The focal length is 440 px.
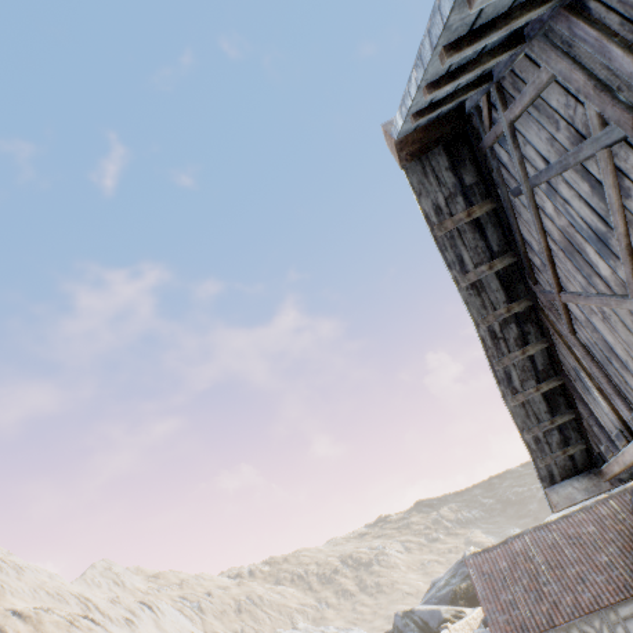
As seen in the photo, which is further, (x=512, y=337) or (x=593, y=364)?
(x=512, y=337)

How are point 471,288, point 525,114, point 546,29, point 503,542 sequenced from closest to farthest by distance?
point 546,29 < point 525,114 < point 471,288 < point 503,542

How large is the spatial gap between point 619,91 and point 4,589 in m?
99.7

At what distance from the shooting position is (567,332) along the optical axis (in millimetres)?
3766

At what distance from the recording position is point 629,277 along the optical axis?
247 centimetres

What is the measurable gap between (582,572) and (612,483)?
15534 mm

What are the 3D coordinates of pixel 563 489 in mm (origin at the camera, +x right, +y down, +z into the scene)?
(2832, 1985, 4843)

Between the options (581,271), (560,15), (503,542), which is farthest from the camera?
(503,542)

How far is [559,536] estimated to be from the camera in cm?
1793

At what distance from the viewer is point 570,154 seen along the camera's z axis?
98.0 inches

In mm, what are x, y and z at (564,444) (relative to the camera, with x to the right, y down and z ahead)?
(2800, 1439, 4774)

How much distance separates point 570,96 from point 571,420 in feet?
11.9

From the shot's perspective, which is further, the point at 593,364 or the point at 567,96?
the point at 593,364

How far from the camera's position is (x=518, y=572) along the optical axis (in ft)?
57.0

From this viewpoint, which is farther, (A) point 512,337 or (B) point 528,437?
(B) point 528,437

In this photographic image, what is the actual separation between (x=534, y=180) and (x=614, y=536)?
19707mm

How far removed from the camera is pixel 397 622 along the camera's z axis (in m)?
32.0

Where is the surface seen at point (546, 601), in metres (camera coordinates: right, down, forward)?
(8.67, 10.72, 15.83)

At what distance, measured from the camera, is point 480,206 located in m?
3.99

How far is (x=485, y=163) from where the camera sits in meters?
3.84

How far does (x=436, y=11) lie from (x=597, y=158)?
119 centimetres

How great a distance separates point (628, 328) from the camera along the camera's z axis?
2.80m

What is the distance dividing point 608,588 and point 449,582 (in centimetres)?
2343
